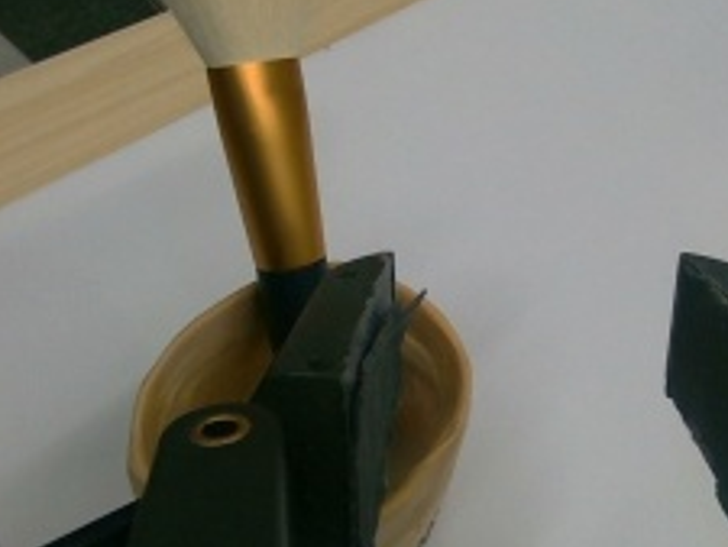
The distance separating the brush at [257, 121] and the cup at [438, 377] is roughly 75mm.
Looking through the camera, the brush at [257, 121] is about 147mm away.
Looking at the cup at [438, 377] and the spot at [596, 205], what sits nearer the lens is the cup at [438, 377].
From the camera's viewpoint, the closer of the spot at [444, 506] and the spot at [286, 63] is the spot at [286, 63].
Seen from the camera, the spot at [480, 59] lies at a depth of 363mm.
The scene depth at the spot at [211, 254] is 283mm.
Going straight from the spot at [480, 59] to the spot at [286, 63] covers 241mm.
